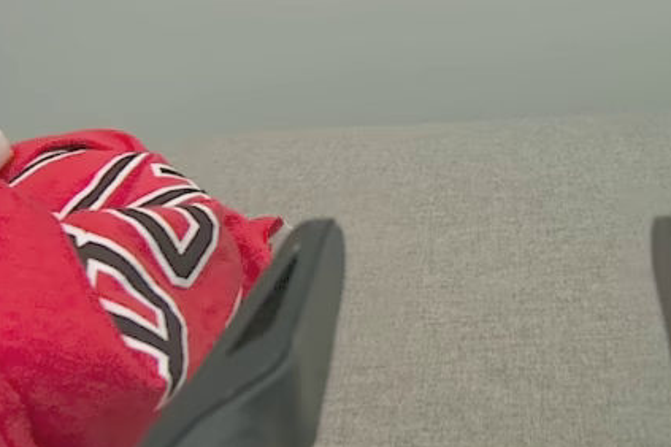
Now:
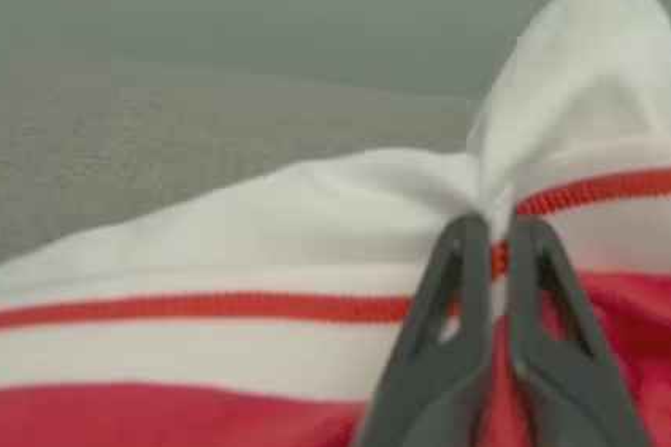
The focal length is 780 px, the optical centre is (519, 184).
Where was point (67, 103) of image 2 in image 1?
[271, 145]
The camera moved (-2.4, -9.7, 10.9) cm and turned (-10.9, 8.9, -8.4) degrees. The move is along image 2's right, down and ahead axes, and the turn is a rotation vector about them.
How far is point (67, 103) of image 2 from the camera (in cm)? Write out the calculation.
Match in image 1: (271, 145)
Lens distortion: small
Corrected for the turn = (271, 145) rotated by (10.9, -8.9, 8.4) degrees = (139, -64)
Shift in y = -64 - 103 = -167 px
Pixels from centre = -64 - 184 = -248 px
Depth = (focal length × move down - pixels from centre × move ahead) / shift = (780 × (-9.7) - (-248) × 10.9) / (-167) = (-7566 - (-2703.2)) / (-167) = -4862.8 / (-167) = 29.1 cm
